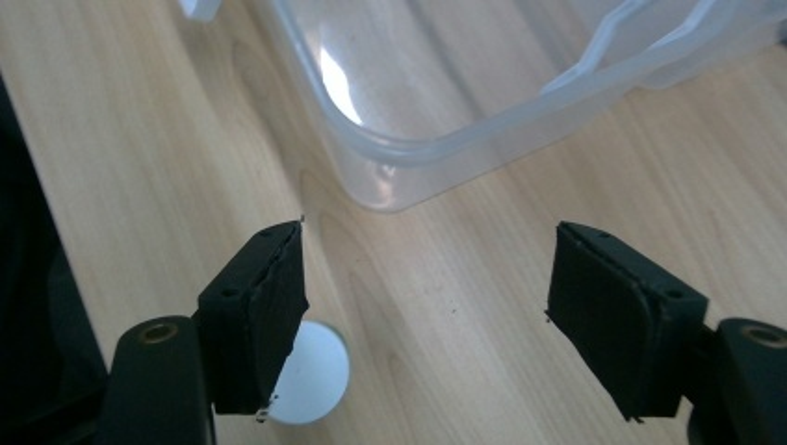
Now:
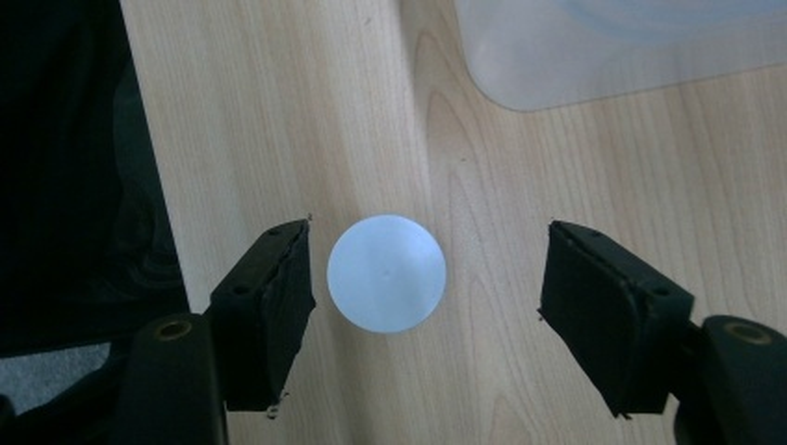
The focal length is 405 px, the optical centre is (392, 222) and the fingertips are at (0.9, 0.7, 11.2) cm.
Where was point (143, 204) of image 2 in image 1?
[84, 367]
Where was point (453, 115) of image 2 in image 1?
[341, 228]
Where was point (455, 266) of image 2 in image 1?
[373, 349]
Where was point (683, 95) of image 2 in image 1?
[511, 171]
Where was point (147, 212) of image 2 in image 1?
[87, 371]
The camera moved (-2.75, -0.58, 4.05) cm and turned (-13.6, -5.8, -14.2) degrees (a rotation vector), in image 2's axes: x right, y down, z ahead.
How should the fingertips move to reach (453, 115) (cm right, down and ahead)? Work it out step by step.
In image 1: (341, 228)
Lens distortion: small
Corrected for the turn = (341, 228) rotated by (13.6, 5.8, 14.2) degrees = (393, 124)
Parallax in x = 393 - 453 = -60 px
Pixels from centre = 393 - 392 = 1 px
Depth = (focal length * move right - pixels from centre * move ahead) / parallax = (405 * (-2.75) - 1 * 4.05) / (-60) = (-1113.75 - 4.05) / (-60) = -1117.8 / (-60) = 18.6 cm
Right of the camera = (x - centre x) * depth / focal length = (453 - 392) * 18.6 / 405 = 2.8 cm
Down from the camera = (y - centre y) * depth / focal length = (115 - 222) * 18.6 / 405 = -4.9 cm
From the fingertips = (right, down, depth) - fingertips = (2.8, -4.9, 18.6) - (0.9, 0.7, 11.2) = (1.9, -5.6, 7.4) cm
Between the fingers? no
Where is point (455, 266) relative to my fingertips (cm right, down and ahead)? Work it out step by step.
In image 1: (373, 349)
Lens distortion: small
Corrected for the turn = (373, 349) rotated by (13.6, 5.8, 14.2) degrees = (396, 247)
Parallax in x = 396 - 455 = -59 px
Pixels from centre = 396 - 392 = 4 px
Depth = (focal length * move right - pixels from centre * move ahead) / parallax = (405 * (-2.75) - 4 * 4.05) / (-59) = (-1113.75 - 16.2) / (-59) = -1129.95 / (-59) = 19.2 cm
Right of the camera = (x - centre x) * depth / focal length = (455 - 392) * 19.2 / 405 = 3.0 cm
Down from the camera = (y - centre y) * depth / focal length = (266 - 222) * 19.2 / 405 = 2.1 cm
From the fingertips = (right, down, depth) - fingertips = (3.0, 2.1, 19.2) - (0.9, 0.7, 11.2) = (2.1, 1.4, 8.0) cm
Between the fingers? no
